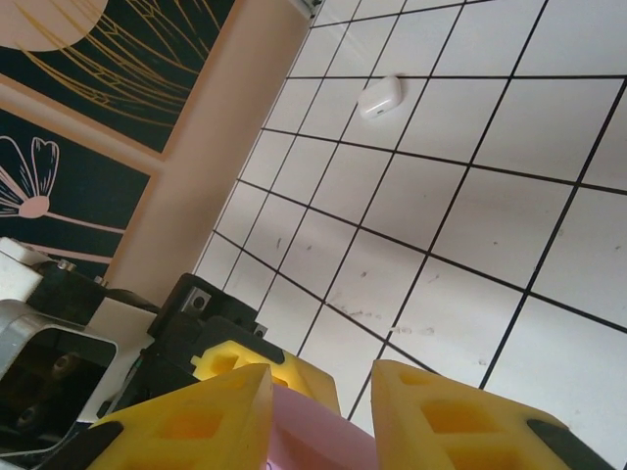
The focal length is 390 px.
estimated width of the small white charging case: 0.06 m
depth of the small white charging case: 0.48 m
